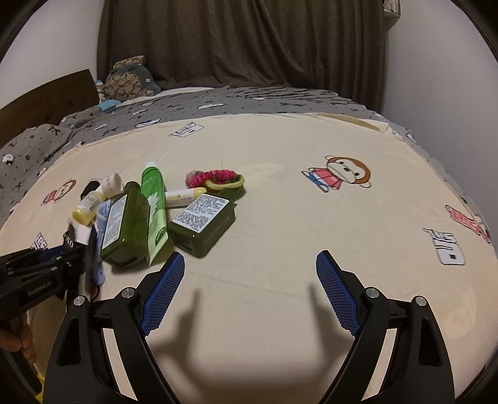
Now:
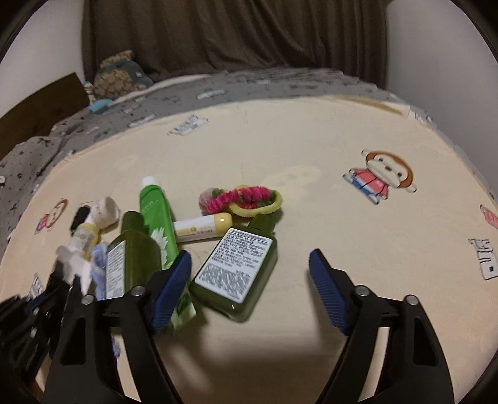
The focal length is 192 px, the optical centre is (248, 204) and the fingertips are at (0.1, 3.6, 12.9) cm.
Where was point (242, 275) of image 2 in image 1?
[204, 218]
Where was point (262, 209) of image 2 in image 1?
[228, 185]
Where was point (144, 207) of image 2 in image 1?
[145, 181]
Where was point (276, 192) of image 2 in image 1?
[241, 176]
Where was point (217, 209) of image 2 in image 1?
[196, 183]
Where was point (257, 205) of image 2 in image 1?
[225, 182]
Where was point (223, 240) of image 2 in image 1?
[196, 199]
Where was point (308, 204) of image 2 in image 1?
[266, 187]
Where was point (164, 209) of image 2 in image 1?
[160, 183]
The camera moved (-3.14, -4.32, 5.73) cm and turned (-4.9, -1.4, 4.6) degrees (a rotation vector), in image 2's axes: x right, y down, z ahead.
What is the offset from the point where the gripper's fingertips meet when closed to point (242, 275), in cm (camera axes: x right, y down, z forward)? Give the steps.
Same point in image 1: (204, 218)
Lens distortion: small
With the camera's turn undone = (204, 218) rotated by (4.9, 1.4, -4.6) degrees = (210, 205)
Disparity in y = 205 − 275 = -70 px
Pixels from centre = 205 − 204 = 1 px
Depth = (focal length × move down − pixels from centre × move ahead) ÷ disparity = (192 × (-4.32) − 1 × 5.73) ÷ (-70) = (-829.44 − 5.73) ÷ (-70) = -835.17 ÷ (-70) = 11.9 cm
Right of the camera ≈ -0.4 cm
Down from the camera ≈ 4.6 cm
From the fingertips = (right, down, depth) − fingertips = (-0.4, 4.6, 11.9) − (0.1, 3.6, 12.9) = (-0.5, 1.0, -1.0) cm
Between the fingers? yes
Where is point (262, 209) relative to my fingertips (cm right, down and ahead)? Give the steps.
Same point in image 1: (228, 185)
Lens distortion: small
With the camera's turn undone = (228, 185) rotated by (4.9, 1.4, -4.6) degrees = (230, 170)
Disparity in y = 170 − 209 = -39 px
Pixels from centre = 170 − 204 = -34 px
Depth = (focal length × move down − pixels from centre × move ahead) ÷ disparity = (192 × (-4.32) − (-34) × 5.73) ÷ (-39) = (-829.44 − (-194.82)) ÷ (-39) = -634.62 ÷ (-39) = 16.3 cm
Right of the camera = (x − centre x) × depth ÷ focal length = (262 − 248) × 16.3 ÷ 192 = 1.2 cm
Down from the camera = (y − centre y) × depth ÷ focal length = (209 − 204) × 16.3 ÷ 192 = 0.4 cm
From the fingertips = (right, down, depth) − fingertips = (1.2, 0.4, 16.3) − (0.1, 3.6, 12.9) = (1.1, -3.2, 3.4) cm
Between the fingers? no
